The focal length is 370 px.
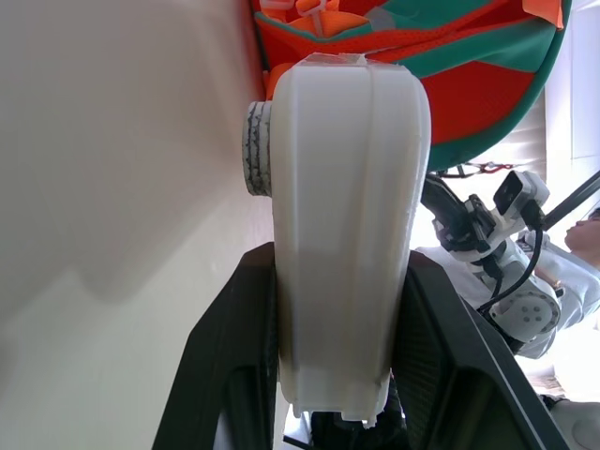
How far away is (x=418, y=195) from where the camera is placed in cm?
6.4

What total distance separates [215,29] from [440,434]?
201mm

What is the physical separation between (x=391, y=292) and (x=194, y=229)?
116 millimetres

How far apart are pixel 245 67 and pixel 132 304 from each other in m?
0.162

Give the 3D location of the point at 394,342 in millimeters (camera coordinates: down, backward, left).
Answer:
(24, -76, -19)

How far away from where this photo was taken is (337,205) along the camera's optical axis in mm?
64

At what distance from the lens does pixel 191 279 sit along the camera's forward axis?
0.526 feet

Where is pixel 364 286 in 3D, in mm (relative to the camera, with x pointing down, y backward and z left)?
(11, -69, -12)

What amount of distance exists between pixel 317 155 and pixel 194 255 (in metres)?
0.115

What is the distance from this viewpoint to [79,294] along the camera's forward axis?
103 millimetres

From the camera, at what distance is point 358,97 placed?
0.062 metres

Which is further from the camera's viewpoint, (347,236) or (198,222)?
(198,222)

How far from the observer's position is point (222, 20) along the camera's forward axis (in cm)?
19.9

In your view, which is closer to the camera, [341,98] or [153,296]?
[341,98]

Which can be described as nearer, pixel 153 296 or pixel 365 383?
pixel 365 383

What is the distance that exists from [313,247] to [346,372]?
0.031 metres

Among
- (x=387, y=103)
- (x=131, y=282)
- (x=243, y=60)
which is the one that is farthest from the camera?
(x=243, y=60)

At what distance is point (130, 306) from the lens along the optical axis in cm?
12.4

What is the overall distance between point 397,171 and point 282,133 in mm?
21

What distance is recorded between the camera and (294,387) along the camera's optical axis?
0.083 metres

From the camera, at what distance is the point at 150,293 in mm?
135

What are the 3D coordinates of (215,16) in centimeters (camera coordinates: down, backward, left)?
(-11.0, -19.1, 4.5)

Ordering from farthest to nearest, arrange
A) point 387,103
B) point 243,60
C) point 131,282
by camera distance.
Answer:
1. point 243,60
2. point 131,282
3. point 387,103
